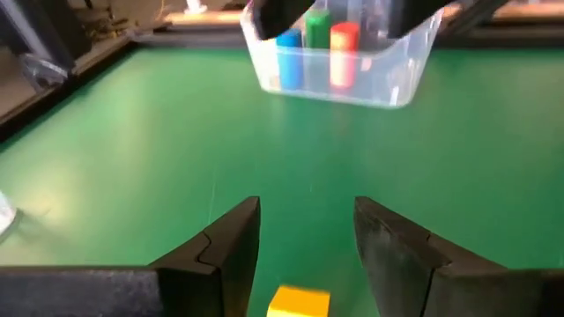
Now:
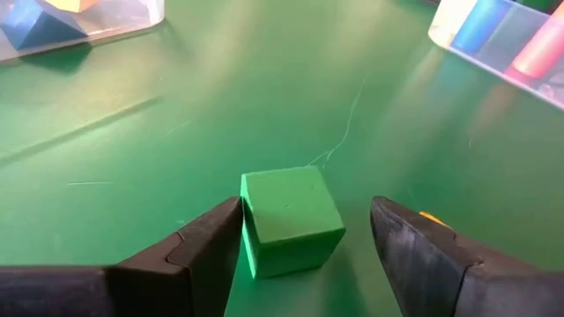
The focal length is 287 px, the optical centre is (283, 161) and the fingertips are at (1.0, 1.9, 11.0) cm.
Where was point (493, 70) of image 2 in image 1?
[321, 93]
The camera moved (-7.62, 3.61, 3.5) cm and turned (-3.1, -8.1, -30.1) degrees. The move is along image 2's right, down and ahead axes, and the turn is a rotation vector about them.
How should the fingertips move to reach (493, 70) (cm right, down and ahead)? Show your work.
In image 1: (321, 93)
Lens distortion: small
With the camera's turn undone = (321, 93) rotated by (3.1, 8.1, 30.1) degrees = (397, 115)
Disparity in x = 397 - 493 = -96 px
Pixels from centre = 397 - 283 = 114 px
Depth = (focal length * move right - pixels from centre * move ahead) / disparity = (287 * (-7.62) - 114 * 3.5) / (-96) = (-2186.94 - 399) / (-96) = -2585.94 / (-96) = 26.9 cm
Right of the camera: about 19.9 cm
Down from the camera: about -8.7 cm
Offset = (right, down, depth) - fingertips = (19.9, -8.7, 26.9) - (1.0, 1.9, 11.0) = (18.9, -10.6, 15.9) cm
Would closing now pinch that exact spot? no
